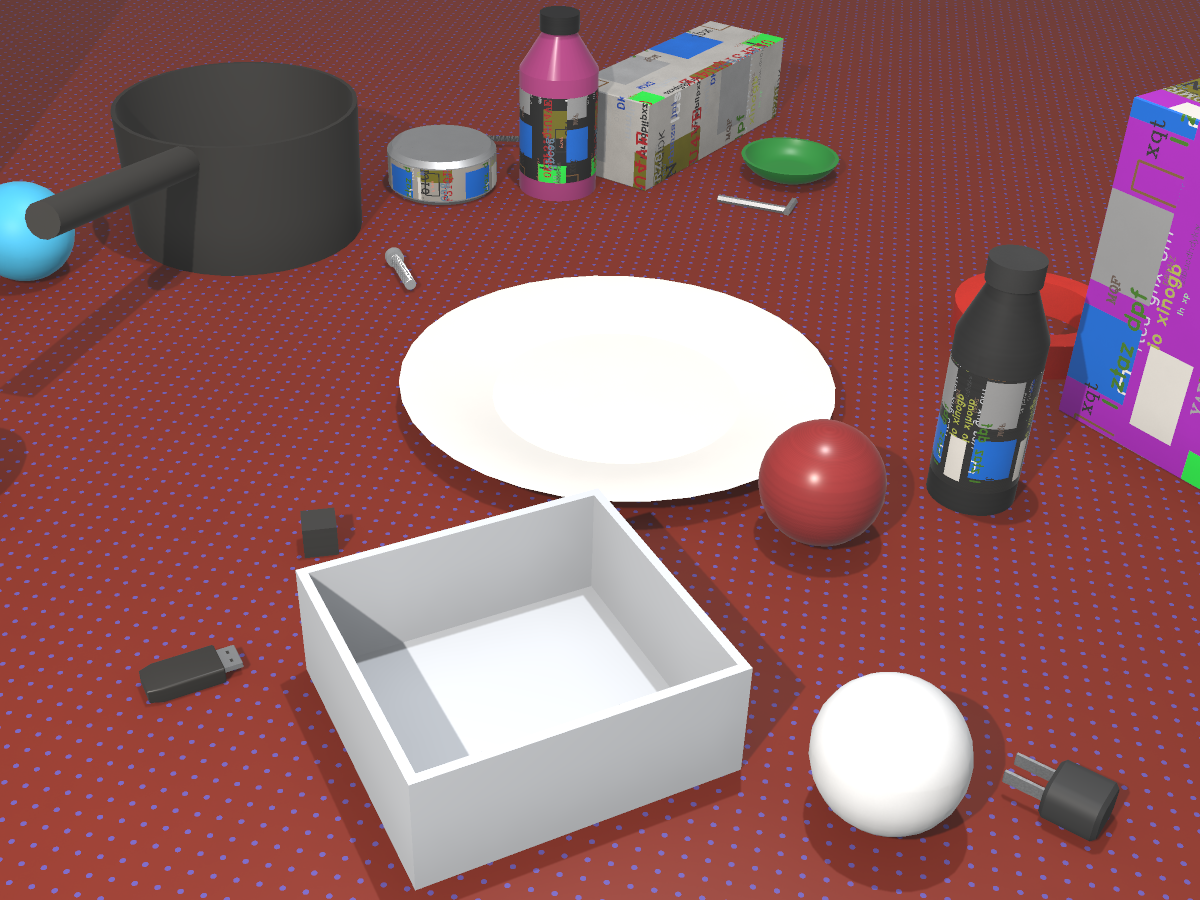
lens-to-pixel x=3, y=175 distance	45 inches.
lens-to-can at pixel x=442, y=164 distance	43 inches.
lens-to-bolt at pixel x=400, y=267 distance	40 inches.
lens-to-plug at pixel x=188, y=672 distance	26 inches.
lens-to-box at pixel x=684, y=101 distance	45 inches.
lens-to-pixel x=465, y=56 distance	55 inches.
